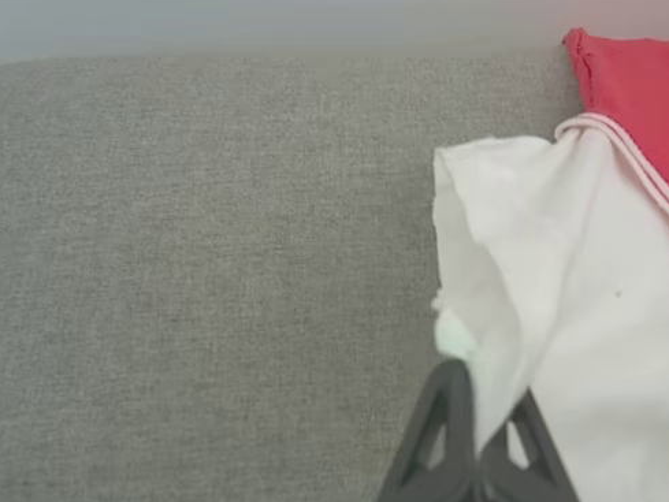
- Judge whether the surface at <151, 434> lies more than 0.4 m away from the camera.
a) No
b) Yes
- a
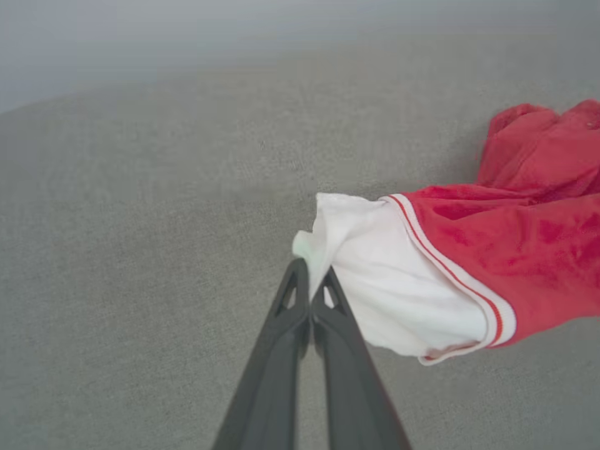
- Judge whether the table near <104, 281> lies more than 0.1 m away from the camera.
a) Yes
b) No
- a
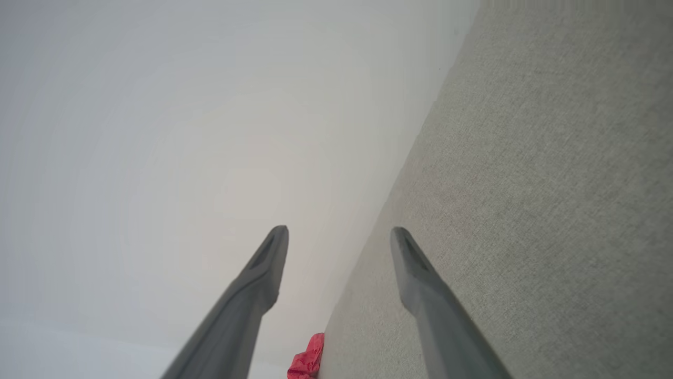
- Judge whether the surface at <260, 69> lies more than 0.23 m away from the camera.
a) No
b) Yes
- b
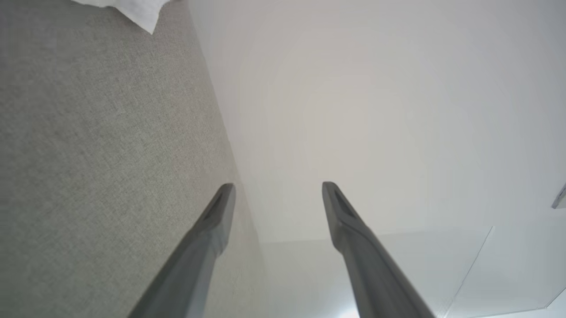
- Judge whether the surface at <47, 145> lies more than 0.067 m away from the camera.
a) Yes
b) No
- a
